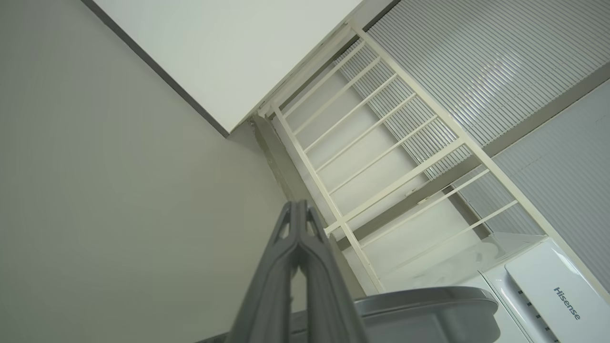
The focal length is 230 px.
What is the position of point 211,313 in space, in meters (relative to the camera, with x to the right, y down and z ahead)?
(-0.261, 0.412, 0.638)

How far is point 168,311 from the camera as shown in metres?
0.559

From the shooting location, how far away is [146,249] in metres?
0.606

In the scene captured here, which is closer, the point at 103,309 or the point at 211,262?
the point at 103,309

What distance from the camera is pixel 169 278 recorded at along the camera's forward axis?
607 millimetres

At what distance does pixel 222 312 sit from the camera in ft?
2.171

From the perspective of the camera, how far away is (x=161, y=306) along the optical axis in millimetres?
555

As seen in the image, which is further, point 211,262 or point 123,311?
point 211,262

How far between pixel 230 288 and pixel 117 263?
323mm

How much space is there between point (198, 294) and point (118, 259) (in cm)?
22.6

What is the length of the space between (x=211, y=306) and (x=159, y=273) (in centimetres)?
17.2

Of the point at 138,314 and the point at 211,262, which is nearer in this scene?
the point at 138,314

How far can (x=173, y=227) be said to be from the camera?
70.1cm

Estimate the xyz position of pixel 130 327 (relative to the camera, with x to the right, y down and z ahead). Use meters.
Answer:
(-0.381, 0.352, 0.485)

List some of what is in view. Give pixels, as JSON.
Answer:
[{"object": "white railing", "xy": [381, 157]}]

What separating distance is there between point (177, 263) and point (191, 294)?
0.096 m

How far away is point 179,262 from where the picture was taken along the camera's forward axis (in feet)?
2.148

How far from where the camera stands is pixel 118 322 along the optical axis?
0.475 m
